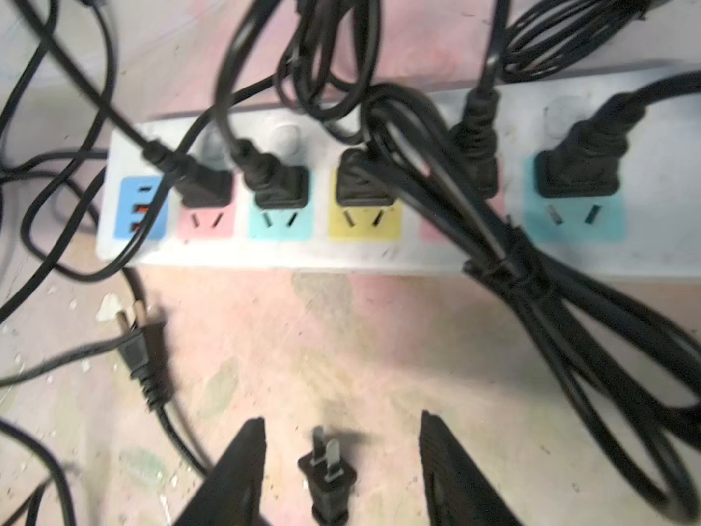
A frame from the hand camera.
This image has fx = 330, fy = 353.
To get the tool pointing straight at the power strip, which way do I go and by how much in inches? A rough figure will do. 5 right / 1 up
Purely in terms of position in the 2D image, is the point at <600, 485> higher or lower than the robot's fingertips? lower
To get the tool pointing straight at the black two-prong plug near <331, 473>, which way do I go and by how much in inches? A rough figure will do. 0 left / 3 down
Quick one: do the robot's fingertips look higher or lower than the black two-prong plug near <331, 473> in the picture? higher
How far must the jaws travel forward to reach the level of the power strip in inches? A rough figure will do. 2
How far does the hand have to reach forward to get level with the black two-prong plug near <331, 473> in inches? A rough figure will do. 1
